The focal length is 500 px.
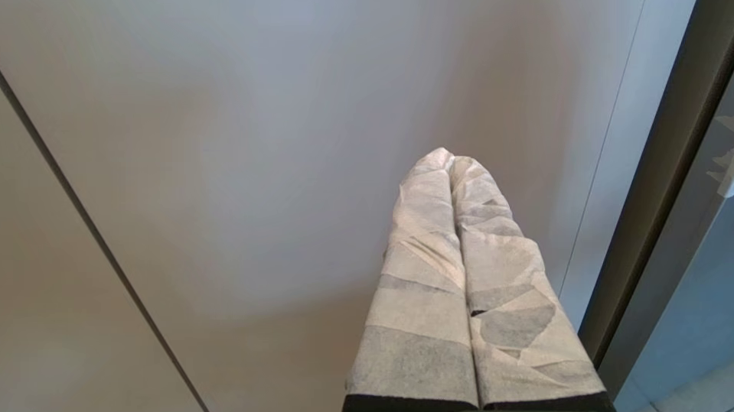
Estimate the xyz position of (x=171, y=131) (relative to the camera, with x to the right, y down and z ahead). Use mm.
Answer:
(-129, -50, 339)

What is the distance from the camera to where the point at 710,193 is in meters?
0.52

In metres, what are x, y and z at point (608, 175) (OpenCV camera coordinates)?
(0.277, -0.036, 0.551)

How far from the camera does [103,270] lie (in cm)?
39.5

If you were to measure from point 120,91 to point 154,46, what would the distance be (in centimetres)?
3.6

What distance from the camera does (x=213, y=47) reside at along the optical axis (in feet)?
1.03

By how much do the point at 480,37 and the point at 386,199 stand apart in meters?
0.16

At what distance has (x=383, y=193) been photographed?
439 mm

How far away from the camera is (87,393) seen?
1.547 ft

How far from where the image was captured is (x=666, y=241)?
60.0cm

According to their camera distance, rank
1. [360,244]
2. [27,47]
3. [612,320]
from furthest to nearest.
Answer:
[612,320] → [360,244] → [27,47]

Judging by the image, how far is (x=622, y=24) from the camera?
41.6 centimetres

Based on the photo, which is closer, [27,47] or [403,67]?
[27,47]

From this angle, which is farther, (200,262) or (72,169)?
(200,262)

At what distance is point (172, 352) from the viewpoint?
0.48m

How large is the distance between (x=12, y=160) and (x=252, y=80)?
0.15m

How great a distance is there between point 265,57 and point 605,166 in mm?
395

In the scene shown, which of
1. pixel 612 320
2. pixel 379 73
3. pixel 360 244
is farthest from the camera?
pixel 612 320

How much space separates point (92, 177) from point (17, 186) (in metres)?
0.04

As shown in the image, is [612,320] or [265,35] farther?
[612,320]

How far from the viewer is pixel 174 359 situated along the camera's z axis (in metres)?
0.49

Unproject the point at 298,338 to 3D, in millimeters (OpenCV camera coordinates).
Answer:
(-70, 139, 533)

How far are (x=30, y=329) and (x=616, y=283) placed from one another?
2.322 feet
